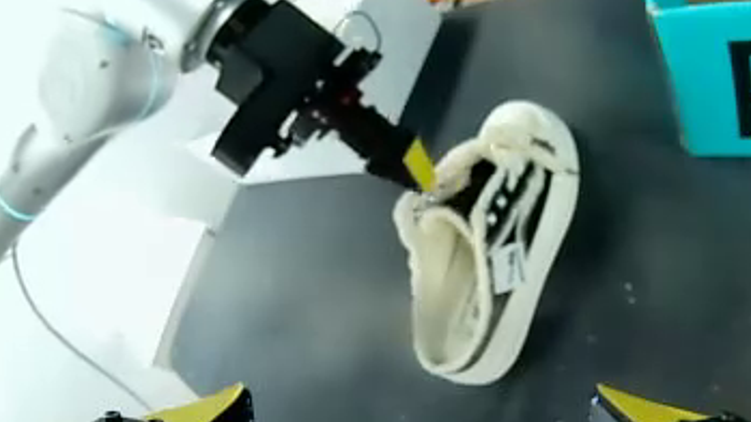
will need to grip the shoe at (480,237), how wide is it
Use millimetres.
135

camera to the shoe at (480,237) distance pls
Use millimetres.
319

